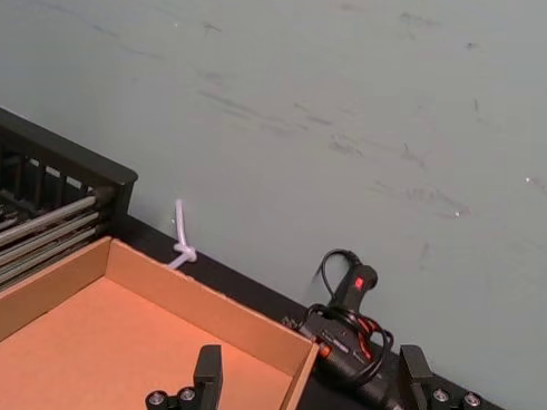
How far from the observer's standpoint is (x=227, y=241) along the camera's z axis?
0.465 meters

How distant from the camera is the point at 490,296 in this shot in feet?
1.265

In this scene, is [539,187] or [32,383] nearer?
[32,383]

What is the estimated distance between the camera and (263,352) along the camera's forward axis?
35.4 cm

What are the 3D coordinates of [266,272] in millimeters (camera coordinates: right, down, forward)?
(-7, 71, 459)

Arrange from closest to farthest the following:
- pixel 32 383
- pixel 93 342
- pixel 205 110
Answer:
pixel 32 383 < pixel 93 342 < pixel 205 110

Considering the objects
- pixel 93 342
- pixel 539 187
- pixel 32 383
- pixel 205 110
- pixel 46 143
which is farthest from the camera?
pixel 205 110

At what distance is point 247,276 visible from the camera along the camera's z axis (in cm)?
46.4

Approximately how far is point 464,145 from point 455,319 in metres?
0.165

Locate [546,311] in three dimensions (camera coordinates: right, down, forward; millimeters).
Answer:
(243, 95, 372)

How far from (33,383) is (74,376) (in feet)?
0.076

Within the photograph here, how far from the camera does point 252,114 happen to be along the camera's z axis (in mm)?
417

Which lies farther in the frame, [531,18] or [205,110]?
[205,110]

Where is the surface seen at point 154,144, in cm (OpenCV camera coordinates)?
(-12.3, -6.3, 46.6)

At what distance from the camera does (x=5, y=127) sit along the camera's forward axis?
38.7 centimetres

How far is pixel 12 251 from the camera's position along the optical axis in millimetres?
290

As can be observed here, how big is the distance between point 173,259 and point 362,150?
21.7cm

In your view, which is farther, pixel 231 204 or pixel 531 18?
pixel 231 204

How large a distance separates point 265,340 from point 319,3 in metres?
0.282

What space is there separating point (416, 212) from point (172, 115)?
256 mm

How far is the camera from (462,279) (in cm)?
39.0

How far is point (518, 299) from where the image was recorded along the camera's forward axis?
0.377 metres

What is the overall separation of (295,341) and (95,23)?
0.367m
